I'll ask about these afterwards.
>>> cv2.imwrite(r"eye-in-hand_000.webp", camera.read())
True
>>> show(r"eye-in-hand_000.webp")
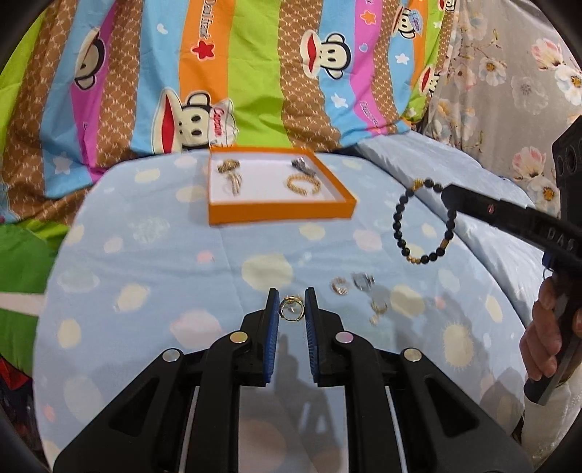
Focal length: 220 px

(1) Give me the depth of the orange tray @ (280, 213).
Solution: 28.5 centimetres
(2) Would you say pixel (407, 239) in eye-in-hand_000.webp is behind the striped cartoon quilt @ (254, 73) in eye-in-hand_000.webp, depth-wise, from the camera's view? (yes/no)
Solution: no
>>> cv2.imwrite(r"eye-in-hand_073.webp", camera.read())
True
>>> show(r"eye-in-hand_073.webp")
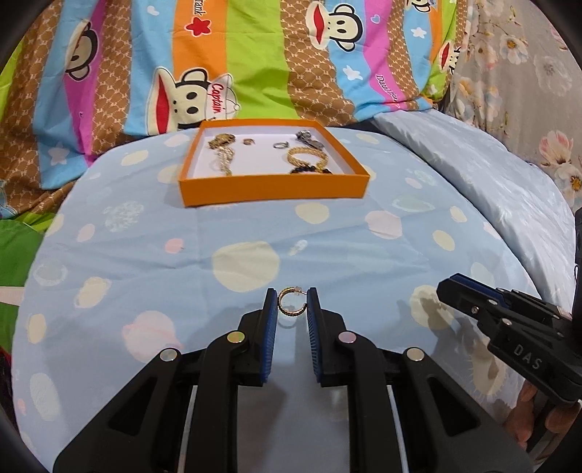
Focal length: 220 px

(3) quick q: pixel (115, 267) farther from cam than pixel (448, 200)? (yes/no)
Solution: no
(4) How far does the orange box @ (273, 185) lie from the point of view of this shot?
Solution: 22.1 centimetres
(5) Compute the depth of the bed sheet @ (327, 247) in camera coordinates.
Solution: 19.7 centimetres
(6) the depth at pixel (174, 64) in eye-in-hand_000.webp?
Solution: 35.8 centimetres
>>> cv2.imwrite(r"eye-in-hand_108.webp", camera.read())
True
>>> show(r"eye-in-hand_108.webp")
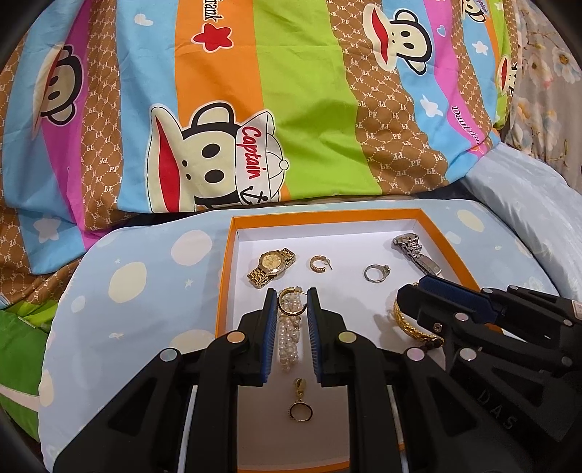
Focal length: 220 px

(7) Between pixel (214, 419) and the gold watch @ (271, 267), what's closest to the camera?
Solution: pixel (214, 419)
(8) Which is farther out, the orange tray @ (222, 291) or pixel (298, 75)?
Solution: pixel (298, 75)
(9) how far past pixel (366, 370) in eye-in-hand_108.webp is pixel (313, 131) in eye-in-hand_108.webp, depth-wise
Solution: 26.1 centimetres
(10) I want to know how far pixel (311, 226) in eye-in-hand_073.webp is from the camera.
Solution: 21.3 centimetres
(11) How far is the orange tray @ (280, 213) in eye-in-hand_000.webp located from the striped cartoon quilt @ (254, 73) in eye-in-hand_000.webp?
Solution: 45.6 centimetres
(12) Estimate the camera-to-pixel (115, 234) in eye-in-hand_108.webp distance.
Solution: 24.2 centimetres
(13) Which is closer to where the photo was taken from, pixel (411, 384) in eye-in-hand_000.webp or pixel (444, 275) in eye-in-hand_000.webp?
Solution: pixel (411, 384) in eye-in-hand_000.webp
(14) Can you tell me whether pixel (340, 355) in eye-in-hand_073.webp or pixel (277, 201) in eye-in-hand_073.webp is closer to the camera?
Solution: pixel (340, 355) in eye-in-hand_073.webp
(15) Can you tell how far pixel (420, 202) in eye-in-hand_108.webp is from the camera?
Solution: 29.0 centimetres
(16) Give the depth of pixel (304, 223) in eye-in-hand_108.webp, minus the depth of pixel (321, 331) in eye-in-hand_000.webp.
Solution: 13.4 centimetres
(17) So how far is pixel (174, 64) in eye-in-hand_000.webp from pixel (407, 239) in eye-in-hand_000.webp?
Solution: 62.0 centimetres
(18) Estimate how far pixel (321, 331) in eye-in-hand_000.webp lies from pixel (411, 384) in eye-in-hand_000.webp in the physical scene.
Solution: 4.3 centimetres
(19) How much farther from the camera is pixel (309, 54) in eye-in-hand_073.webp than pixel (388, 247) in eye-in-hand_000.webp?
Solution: 15.3 centimetres
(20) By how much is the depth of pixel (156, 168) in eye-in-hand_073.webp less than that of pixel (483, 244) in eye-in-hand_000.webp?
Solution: 5.2 centimetres
